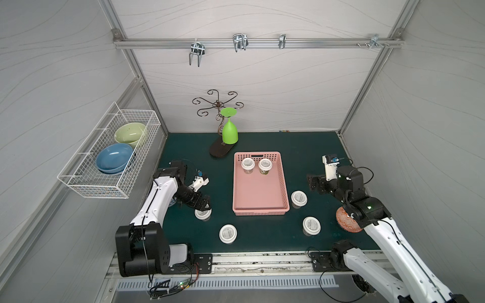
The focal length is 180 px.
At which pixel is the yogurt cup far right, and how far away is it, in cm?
(265, 164), 99.7 cm
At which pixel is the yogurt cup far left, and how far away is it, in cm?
(248, 163), 99.2 cm
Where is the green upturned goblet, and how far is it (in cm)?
(228, 137), 93.1 cm
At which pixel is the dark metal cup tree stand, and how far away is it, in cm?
(219, 149), 112.5 cm
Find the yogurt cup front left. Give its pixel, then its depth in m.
(227, 234), 0.765 m
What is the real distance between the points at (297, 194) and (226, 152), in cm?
47.0
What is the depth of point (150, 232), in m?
0.410
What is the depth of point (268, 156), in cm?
104.8
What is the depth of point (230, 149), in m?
1.131
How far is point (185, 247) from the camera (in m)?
0.648
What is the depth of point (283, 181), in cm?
91.1
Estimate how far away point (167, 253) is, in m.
0.456
